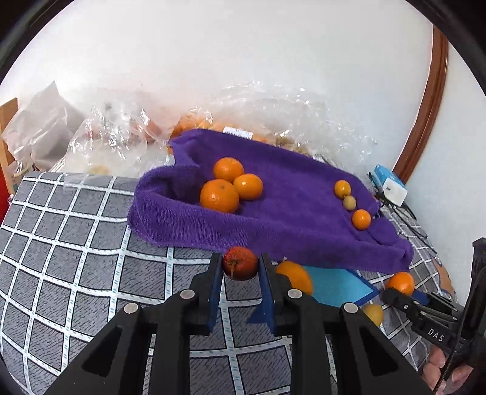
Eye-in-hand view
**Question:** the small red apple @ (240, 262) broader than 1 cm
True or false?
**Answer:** True.

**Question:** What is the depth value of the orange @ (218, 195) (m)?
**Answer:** Maybe 0.177 m.

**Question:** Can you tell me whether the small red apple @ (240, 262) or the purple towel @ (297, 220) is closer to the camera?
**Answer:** Closer: the small red apple

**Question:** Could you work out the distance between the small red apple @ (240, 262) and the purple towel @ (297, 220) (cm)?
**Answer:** They're about 13.8 cm apart.

